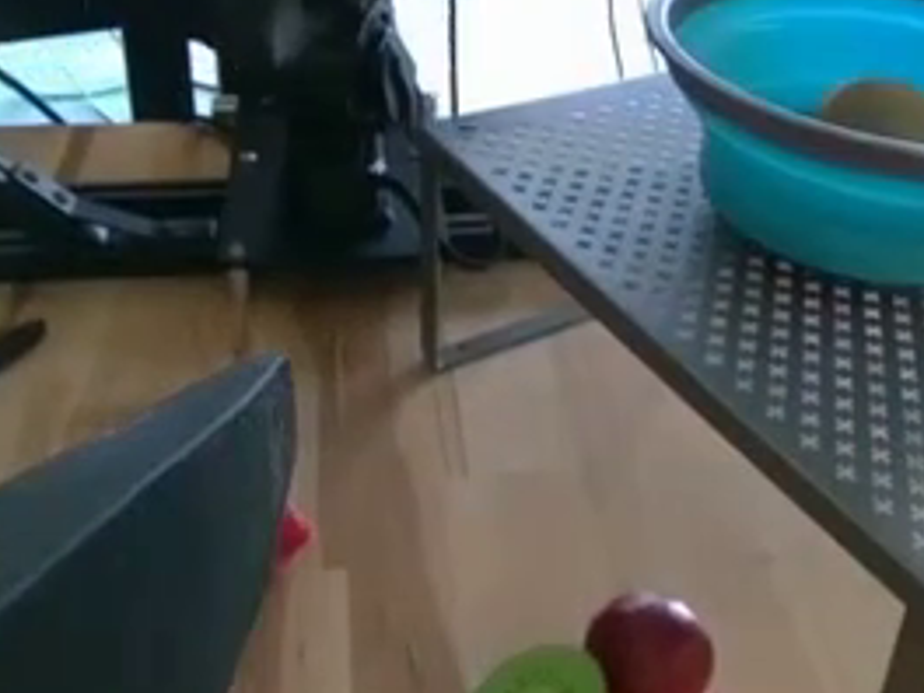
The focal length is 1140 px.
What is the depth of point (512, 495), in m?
0.510
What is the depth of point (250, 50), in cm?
35.2
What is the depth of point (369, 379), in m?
0.570
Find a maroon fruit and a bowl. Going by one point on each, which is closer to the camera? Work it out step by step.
Maroon fruit: at (649, 652), depth ≈ 39.9 cm
Bowl: at (904, 106), depth ≈ 46.1 cm
Comparison: 39.9 < 46.1
Closer to the camera: maroon fruit
